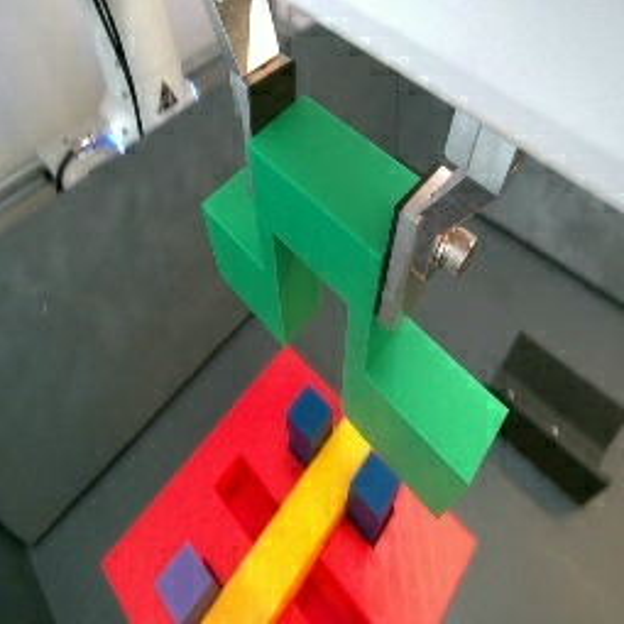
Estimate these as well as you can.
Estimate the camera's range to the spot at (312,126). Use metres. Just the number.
0.155

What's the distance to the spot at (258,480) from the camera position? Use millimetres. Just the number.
364

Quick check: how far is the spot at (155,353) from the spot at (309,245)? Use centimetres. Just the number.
34.7

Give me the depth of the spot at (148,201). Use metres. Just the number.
0.435

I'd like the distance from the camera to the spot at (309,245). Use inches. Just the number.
6.0

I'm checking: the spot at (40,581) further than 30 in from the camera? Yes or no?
No

